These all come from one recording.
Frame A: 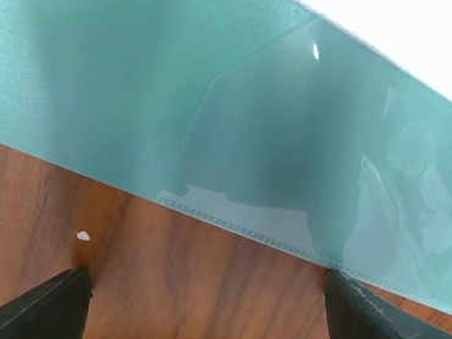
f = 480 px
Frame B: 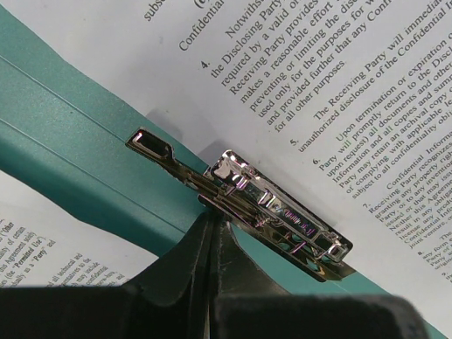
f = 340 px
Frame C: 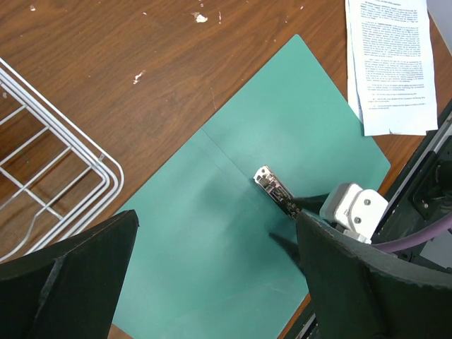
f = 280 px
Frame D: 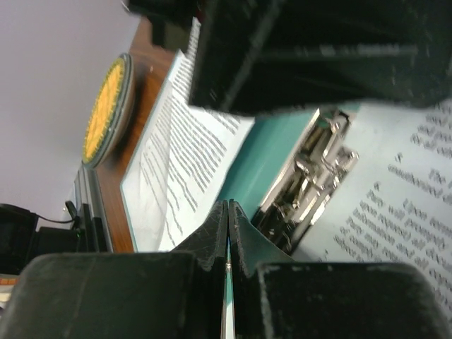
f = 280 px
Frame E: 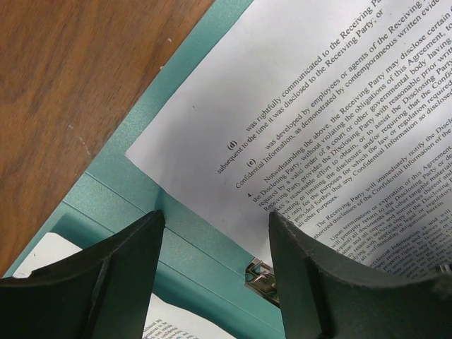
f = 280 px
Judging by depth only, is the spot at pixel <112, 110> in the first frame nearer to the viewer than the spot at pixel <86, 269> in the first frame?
yep

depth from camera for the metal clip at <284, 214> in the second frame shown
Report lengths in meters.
Its depth is about 0.136 m.

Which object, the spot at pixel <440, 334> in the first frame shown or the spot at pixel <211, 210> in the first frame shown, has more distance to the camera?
The spot at pixel <211, 210> in the first frame shown lies farther out.

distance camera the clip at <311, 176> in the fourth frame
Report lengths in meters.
Depth: 0.136 m.

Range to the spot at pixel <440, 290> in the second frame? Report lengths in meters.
Somewhere near 0.187 m.

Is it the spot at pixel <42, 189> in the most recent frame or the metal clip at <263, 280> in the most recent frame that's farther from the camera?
It would be the metal clip at <263, 280> in the most recent frame.

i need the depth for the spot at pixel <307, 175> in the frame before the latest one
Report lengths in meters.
0.138 m from the camera.

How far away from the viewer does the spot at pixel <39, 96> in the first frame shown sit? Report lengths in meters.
Maybe 0.121 m.

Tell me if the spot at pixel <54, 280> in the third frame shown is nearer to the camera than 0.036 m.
nope

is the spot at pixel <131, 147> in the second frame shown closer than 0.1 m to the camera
nope

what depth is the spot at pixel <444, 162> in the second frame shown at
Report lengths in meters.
About 0.143 m.

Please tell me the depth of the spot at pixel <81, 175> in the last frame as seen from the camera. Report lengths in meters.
The spot at pixel <81, 175> in the last frame sits about 0.136 m away.

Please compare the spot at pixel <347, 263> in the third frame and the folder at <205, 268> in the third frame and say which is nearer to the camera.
The spot at pixel <347, 263> in the third frame is closer to the camera.

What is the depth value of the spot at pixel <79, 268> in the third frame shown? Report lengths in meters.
Somewhere near 0.091 m.

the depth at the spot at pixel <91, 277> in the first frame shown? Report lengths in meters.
0.149 m.

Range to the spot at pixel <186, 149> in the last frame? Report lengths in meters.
The depth is 0.132 m.

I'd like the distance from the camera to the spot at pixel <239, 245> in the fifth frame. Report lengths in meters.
0.157 m from the camera.

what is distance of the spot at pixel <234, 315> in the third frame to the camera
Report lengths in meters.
0.395 m.

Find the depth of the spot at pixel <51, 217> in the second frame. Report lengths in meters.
Looks like 0.144 m.

